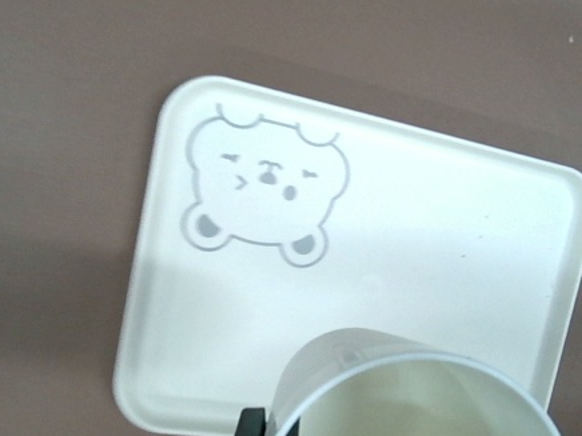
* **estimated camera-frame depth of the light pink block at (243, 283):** light pink block not found
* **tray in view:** true
